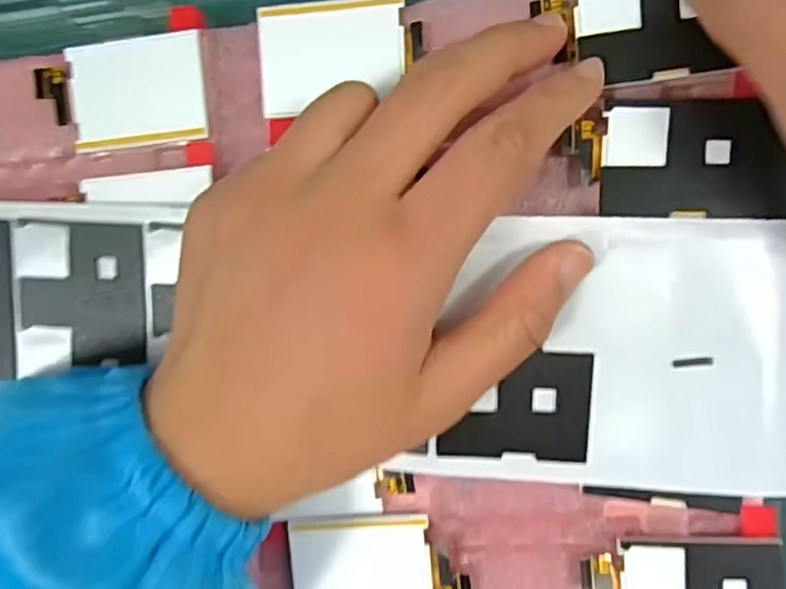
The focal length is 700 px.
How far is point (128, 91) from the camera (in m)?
0.232
